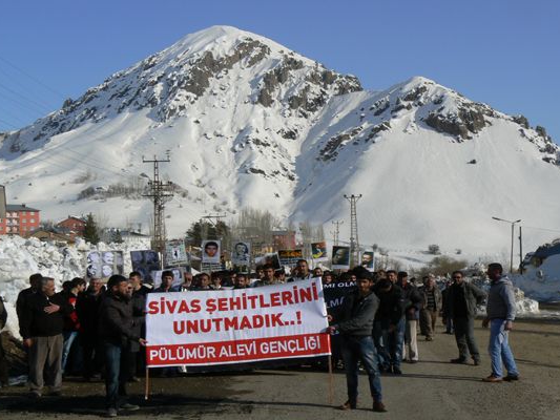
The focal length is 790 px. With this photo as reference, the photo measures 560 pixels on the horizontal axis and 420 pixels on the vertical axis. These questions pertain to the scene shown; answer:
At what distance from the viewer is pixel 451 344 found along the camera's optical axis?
17665 mm

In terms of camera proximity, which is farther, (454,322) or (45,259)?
(45,259)

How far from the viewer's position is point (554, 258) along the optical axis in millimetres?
64054

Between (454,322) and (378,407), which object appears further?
(454,322)

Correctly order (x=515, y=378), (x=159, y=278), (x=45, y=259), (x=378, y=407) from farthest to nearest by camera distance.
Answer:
(x=45, y=259), (x=159, y=278), (x=515, y=378), (x=378, y=407)

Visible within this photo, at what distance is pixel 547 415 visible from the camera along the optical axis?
365 inches

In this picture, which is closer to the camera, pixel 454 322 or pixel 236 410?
pixel 236 410

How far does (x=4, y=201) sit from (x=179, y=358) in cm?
3831

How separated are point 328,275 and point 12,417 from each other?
6.82 m

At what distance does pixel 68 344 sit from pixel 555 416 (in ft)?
24.0

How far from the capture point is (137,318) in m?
11.9

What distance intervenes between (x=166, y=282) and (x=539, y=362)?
6892 mm

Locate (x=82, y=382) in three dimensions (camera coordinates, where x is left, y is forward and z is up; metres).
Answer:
(3.05, 12.17, -2.67)

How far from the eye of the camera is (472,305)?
13.9 meters

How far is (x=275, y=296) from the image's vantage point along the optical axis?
1048cm

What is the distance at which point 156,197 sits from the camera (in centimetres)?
5465

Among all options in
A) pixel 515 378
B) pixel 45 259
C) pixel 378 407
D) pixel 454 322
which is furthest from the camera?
pixel 45 259

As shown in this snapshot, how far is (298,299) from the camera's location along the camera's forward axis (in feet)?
34.0

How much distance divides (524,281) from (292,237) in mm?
22743

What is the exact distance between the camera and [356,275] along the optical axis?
377 inches

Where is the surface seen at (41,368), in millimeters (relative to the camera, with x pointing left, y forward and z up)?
(3209, 10613, -2128)

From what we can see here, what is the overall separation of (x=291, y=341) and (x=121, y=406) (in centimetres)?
230

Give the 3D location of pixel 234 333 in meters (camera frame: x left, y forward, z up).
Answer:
(0.60, 10.49, -1.64)
